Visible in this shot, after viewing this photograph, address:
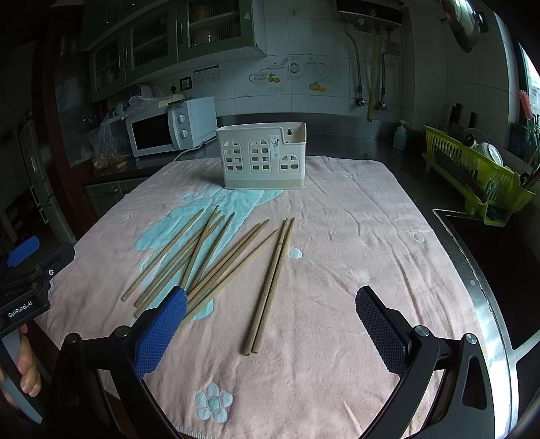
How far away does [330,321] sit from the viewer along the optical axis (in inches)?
8.28

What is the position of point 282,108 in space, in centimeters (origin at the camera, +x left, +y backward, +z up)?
(-7.9, -104.4, 69.4)

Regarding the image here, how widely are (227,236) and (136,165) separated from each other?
34.57 inches

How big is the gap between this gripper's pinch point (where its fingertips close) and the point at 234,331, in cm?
11.7

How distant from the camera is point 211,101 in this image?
3.172ft

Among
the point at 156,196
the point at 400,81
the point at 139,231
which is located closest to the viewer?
the point at 139,231

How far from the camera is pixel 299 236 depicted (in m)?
0.332

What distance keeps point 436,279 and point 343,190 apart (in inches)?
11.30

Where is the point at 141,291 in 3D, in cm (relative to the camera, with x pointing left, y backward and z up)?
(18.5, -25.2, -8.9)

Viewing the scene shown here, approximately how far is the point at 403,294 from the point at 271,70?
3.950ft

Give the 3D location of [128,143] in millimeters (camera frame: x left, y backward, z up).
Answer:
(892, -1014, 546)

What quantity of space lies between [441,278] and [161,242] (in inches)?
18.59

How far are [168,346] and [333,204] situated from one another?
37.7cm

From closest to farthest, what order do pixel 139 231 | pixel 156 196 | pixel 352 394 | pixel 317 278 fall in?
1. pixel 352 394
2. pixel 317 278
3. pixel 139 231
4. pixel 156 196

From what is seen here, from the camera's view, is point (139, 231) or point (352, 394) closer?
point (352, 394)

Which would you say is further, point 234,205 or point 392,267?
point 234,205

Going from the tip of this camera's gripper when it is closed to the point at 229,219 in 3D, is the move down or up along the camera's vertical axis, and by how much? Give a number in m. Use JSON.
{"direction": "up", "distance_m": 0.056}

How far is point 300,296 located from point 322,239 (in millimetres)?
112

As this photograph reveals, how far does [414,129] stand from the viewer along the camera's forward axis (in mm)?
812

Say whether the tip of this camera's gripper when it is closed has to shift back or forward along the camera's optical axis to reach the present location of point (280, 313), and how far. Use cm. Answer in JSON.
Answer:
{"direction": "forward", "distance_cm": 9.6}

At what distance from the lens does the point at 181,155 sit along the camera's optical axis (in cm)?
83.2

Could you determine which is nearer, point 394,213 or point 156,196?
point 394,213

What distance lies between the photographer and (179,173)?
2.020 ft

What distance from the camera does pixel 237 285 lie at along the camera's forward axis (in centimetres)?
26.3

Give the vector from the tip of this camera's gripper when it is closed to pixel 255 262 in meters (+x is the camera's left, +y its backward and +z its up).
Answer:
(0.020, -0.164, -0.010)

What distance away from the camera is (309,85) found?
938 millimetres

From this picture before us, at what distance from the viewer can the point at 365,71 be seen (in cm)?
80.8
